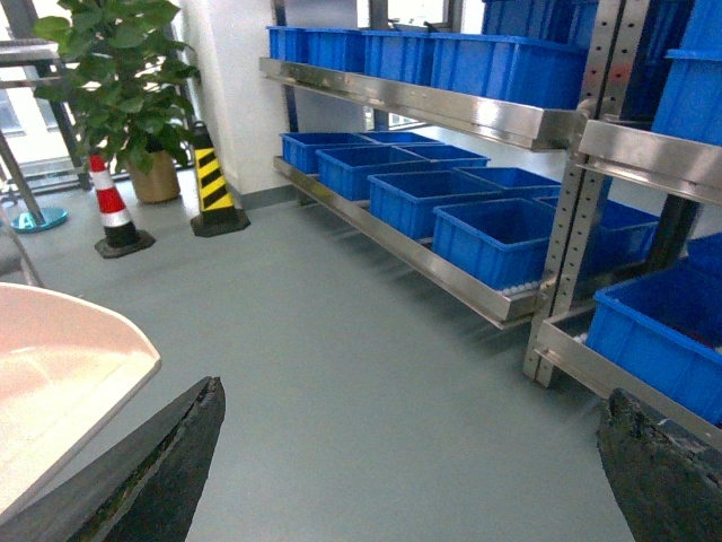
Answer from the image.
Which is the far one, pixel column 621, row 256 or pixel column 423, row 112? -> Pixel column 621, row 256
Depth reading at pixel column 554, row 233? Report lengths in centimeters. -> About 132 cm
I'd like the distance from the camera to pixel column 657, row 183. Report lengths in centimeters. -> About 91 cm
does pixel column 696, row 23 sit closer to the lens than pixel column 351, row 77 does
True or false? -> True
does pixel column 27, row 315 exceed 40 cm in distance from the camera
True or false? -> False
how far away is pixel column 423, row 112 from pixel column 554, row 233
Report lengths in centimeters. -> About 55 cm
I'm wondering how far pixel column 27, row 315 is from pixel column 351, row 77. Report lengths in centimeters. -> About 168 cm
